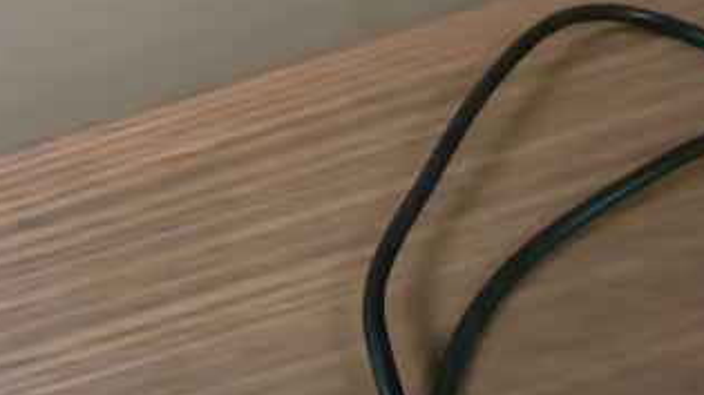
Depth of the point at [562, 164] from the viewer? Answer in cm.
13.9 cm
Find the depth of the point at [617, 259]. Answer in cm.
12.3 cm
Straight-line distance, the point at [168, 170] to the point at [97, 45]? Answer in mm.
33 mm
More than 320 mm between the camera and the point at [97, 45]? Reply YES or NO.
NO
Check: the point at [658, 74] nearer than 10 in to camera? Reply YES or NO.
YES
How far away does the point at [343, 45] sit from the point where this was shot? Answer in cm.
17.1 cm
